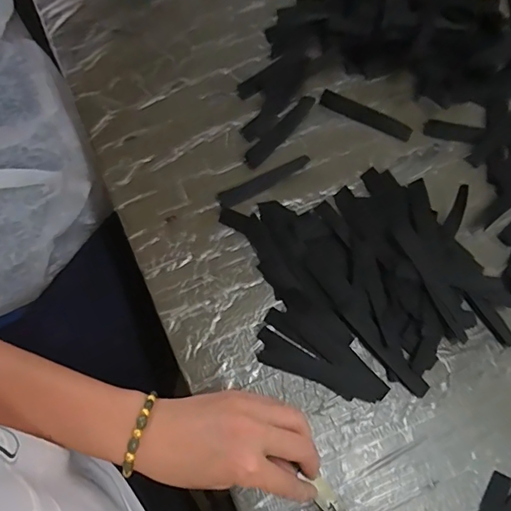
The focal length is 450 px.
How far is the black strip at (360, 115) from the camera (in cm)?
43.4
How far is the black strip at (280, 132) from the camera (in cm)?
42.4
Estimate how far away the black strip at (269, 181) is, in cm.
41.3
